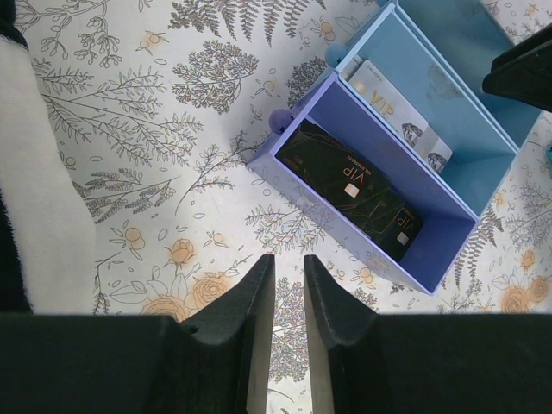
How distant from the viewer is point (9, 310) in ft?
0.509

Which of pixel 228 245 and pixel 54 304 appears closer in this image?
pixel 54 304

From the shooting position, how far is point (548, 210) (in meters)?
0.413

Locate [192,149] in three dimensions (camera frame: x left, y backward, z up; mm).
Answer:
(66, -299, 45)

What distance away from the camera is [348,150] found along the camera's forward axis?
1.031 ft

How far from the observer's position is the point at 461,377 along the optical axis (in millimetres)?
29

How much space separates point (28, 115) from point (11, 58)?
0.027 m

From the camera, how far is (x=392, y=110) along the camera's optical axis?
1.089 feet

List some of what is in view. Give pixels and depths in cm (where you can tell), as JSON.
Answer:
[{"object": "whitish card", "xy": [394, 116]}, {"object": "floral tablecloth", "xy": [186, 129], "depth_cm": 29.8}]

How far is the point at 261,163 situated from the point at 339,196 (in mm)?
76

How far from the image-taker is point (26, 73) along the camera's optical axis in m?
0.191

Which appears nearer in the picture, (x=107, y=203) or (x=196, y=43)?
(x=107, y=203)

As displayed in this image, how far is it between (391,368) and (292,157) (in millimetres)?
278

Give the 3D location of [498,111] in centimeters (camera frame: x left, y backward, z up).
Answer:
(-22.1, -35.4, 9.5)

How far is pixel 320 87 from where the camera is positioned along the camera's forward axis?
0.822ft

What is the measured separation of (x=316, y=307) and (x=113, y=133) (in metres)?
0.246

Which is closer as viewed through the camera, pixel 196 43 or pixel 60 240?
pixel 60 240

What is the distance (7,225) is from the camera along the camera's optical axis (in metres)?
0.162
